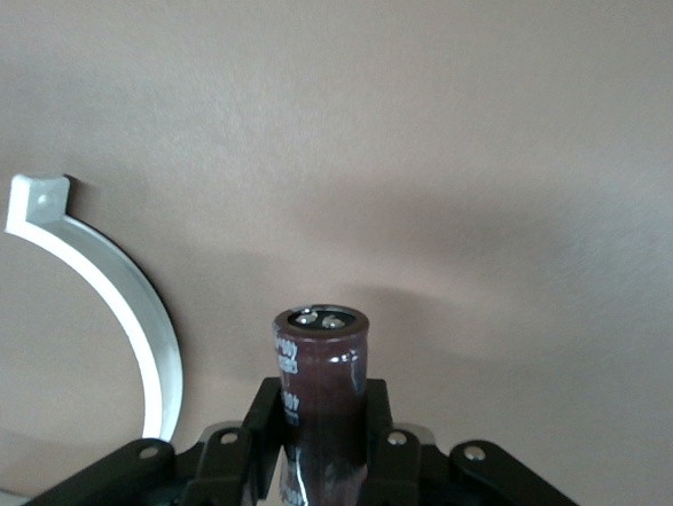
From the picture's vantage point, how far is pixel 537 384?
0.203 meters

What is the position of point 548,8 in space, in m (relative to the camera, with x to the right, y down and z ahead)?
(0.087, -0.100, 0.177)

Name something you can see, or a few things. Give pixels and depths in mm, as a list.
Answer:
- dark brown electrolytic capacitor (320, 372): 127 mm

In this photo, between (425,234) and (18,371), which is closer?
(425,234)

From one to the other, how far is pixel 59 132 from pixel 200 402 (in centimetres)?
14.3

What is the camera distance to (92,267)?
189mm

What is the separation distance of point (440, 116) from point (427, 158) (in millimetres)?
19

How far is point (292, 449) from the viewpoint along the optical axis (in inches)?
5.31

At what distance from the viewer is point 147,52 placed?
7.72 inches

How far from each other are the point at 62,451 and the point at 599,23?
32.3cm

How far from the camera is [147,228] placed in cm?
20.9

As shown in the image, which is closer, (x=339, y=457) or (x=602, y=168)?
(x=339, y=457)

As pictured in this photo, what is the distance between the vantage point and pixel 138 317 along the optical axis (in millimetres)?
193

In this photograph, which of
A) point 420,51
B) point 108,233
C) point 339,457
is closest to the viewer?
point 339,457

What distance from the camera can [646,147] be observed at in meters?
0.182

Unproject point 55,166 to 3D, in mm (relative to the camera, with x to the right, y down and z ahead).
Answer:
(-130, -40, 209)

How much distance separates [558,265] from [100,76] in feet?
0.725

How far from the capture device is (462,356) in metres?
0.204
